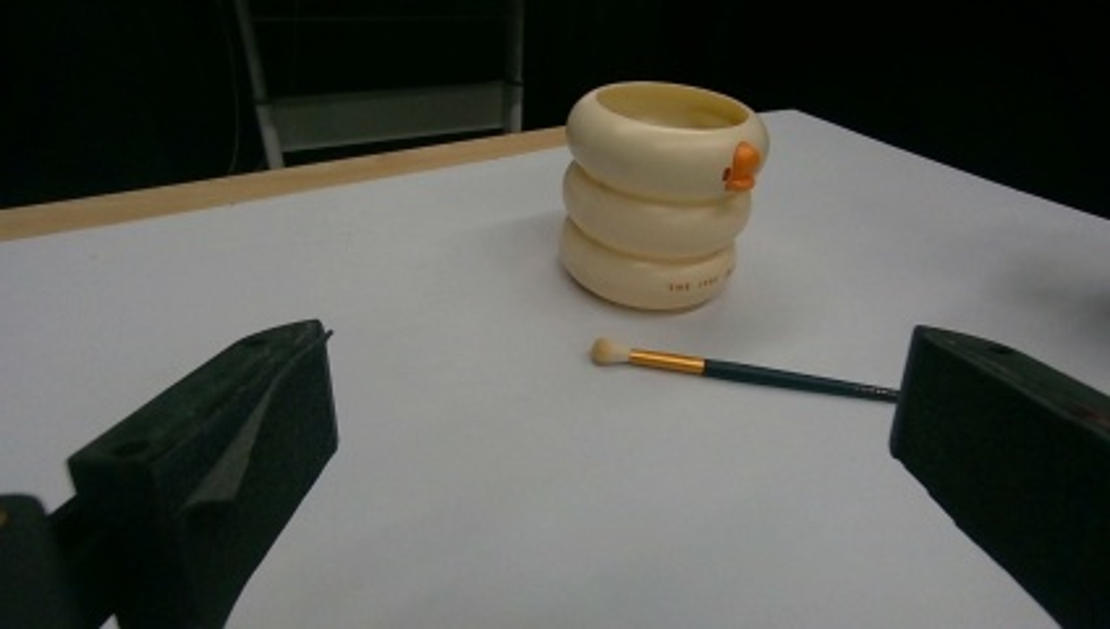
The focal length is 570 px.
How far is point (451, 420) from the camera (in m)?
0.240
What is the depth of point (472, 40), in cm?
168.8
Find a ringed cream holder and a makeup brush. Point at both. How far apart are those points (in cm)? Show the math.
Ringed cream holder: at (668, 142), depth ~ 25.6 cm
Makeup brush: at (611, 352), depth ~ 27.3 cm
Offset in the image plane ~ 9.8 cm
Depth offset = 27.3 - 25.6 = 1.7 cm
Total distance = sqrt(offset in the image plane**2 + depth offset**2) = sqrt(9.8**2 + 1.7**2) = 9.9 cm
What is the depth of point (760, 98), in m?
1.303
